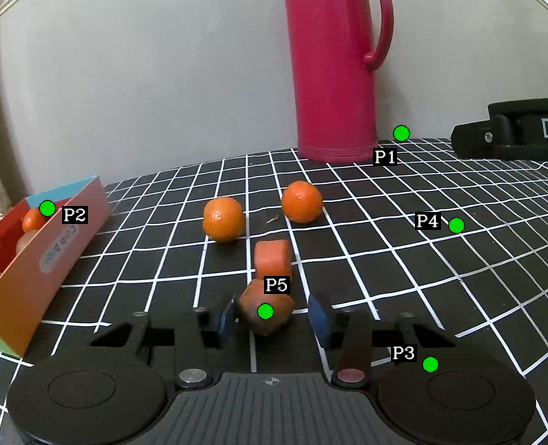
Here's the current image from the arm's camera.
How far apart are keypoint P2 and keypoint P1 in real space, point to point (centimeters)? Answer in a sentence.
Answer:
They're about 65.0 centimeters apart.
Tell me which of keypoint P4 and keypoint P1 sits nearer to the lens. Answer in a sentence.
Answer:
It's keypoint P4.
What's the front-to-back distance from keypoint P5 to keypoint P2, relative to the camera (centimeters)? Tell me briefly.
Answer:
Around 15.7 centimeters deeper.
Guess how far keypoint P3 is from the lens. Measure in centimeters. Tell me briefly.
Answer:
Depth: 5.7 centimeters.
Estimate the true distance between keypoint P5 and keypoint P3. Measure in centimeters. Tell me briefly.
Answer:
~9.6 centimeters
